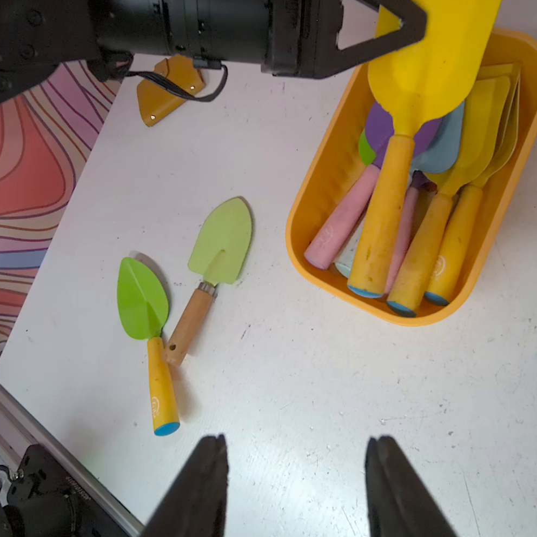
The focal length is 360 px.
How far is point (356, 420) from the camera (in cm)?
33.5
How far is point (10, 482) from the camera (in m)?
0.437
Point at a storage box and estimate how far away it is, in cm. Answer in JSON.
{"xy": [337, 166], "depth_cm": 36.9}
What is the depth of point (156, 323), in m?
0.443
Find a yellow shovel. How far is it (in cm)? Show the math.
Location: (484, 104)
Edges: (391, 309), (503, 77)
Span in pixels = sqrt((503 - 391)^2 + (309 - 77)^2) = 258 px
Real span ≈ 21.2 cm
Depth = focal length * real span / span in pixels = 360 * 21.2 / 258 = 29.6 cm
